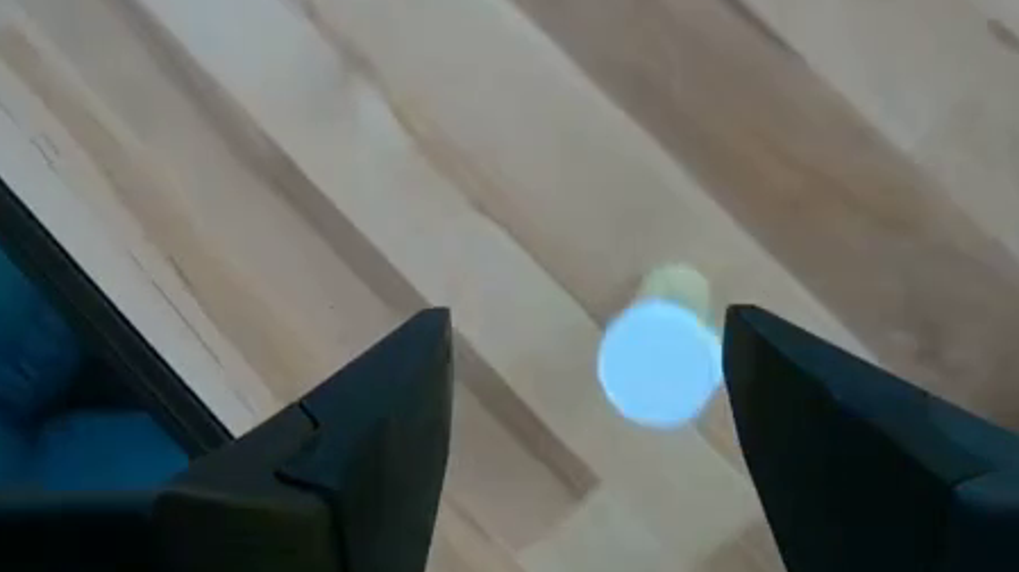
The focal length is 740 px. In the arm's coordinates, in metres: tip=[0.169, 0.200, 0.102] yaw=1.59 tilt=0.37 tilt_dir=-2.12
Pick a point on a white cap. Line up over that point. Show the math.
White cap: at (659, 359)
Where the gripper would land: (687, 214)
Offset right in the image: about 0.001 m
Offset up in the image: about -0.024 m
Image right, in the arm's axes = (cos(yaw), sin(yaw)) = (cos(1.59), sin(1.59)) = (-0.019, 1.000)
Image up, in the arm's axes = (-sin(yaw), cos(yaw)) = (-1.000, -0.019)
Move = offset right * image right + offset up * image up = 0.001 * (-0.019, 1.000) + (-0.024) * (-1.000, -0.019) = (0.024, 0.001) m
Goal = tip + move = (0.169, 0.200) + (0.024, 0.001) = (0.193, 0.201) m
Distance to move = sqrt(0.024^2 + 0.001^2) = 0.024 m
Lined up before the move (within 0.02 m)? 0.024 >= 0.02, so no
